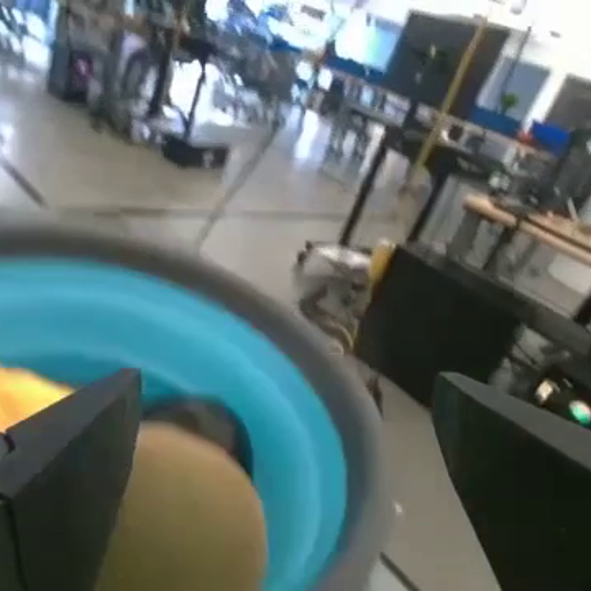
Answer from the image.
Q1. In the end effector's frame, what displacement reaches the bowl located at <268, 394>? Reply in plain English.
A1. The bowl located at <268, 394> is 0.1 centimetres left, 6.1 centimetres down and 10.2 centimetres forward.

